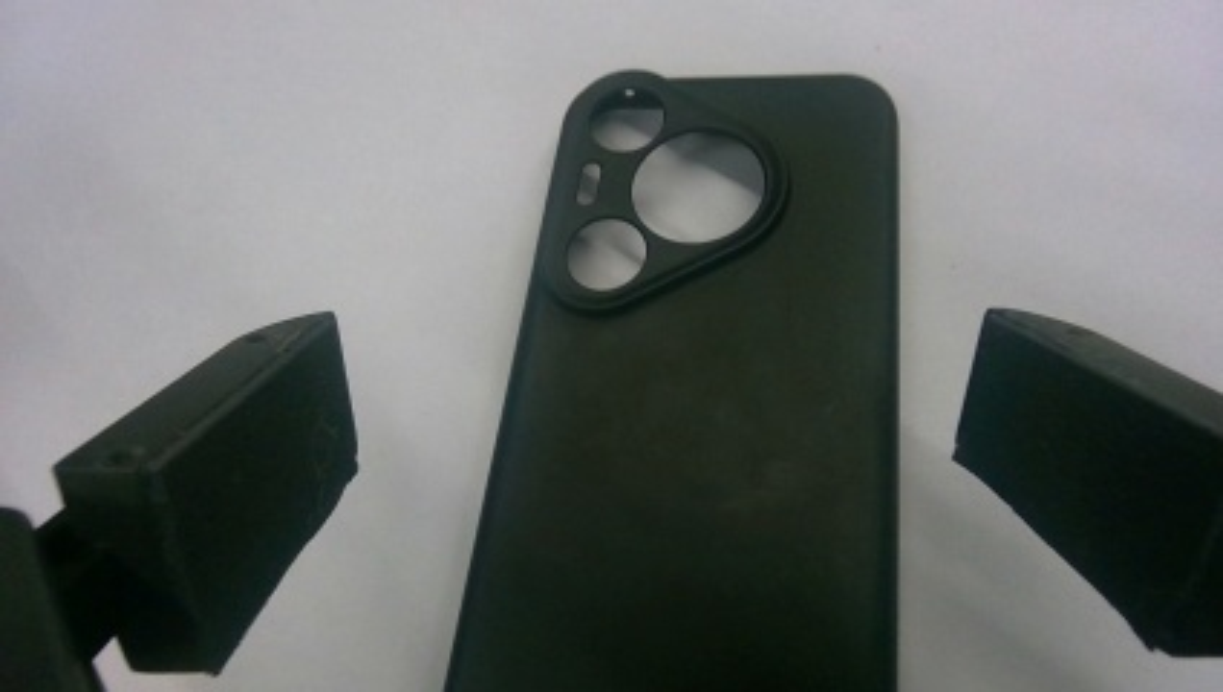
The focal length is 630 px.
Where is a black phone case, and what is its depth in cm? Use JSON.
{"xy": [708, 416], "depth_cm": 12.0}
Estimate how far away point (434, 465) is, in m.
0.138
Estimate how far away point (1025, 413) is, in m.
0.079
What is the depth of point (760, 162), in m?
0.138
